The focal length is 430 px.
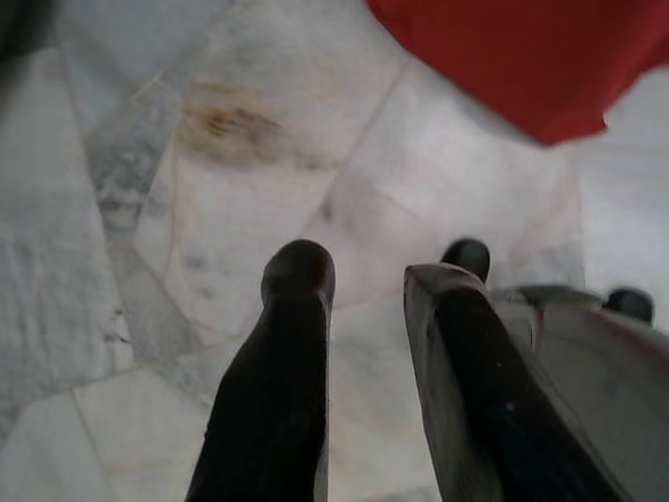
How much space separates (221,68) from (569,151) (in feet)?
1.662

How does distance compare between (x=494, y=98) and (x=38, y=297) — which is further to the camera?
(x=38, y=297)

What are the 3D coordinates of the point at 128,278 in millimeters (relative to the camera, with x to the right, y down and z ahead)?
(-326, 41, 669)

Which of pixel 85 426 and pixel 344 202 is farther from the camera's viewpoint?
pixel 85 426

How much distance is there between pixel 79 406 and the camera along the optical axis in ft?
2.307

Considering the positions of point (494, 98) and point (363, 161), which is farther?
point (363, 161)

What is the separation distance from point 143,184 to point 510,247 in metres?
0.553

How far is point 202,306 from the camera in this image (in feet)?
2.165

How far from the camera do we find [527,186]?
23.24 inches

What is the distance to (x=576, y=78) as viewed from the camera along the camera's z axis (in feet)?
1.432

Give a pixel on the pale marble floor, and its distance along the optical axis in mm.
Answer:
(124, 315), 676 mm

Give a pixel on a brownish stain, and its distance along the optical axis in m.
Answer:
(225,124), 0.628 m

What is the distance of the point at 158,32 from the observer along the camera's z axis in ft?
2.029

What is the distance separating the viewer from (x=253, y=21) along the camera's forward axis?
1.986 feet

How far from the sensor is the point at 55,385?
2.306 ft

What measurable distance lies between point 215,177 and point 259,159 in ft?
0.237

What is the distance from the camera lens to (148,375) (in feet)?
2.240

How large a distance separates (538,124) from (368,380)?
1.403 feet

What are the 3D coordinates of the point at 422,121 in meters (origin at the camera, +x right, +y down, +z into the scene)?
(0.124, -0.185, 0.600)
